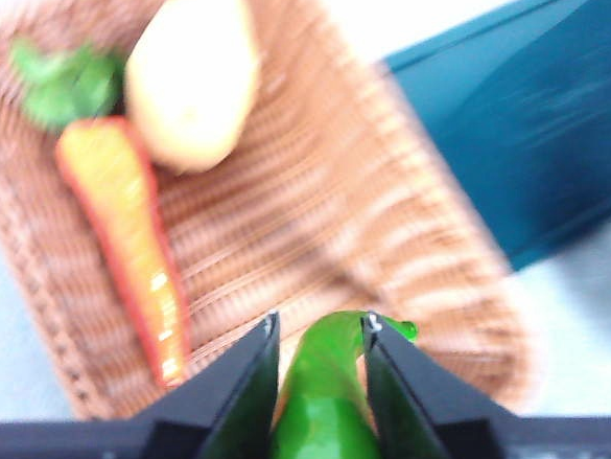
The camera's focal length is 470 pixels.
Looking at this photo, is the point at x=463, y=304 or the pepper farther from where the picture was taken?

the point at x=463, y=304

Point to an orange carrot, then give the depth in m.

x=126, y=231, 0.254 m

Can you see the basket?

yes

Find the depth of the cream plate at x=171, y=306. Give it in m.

I can't tell, because I don't see any cream plate.

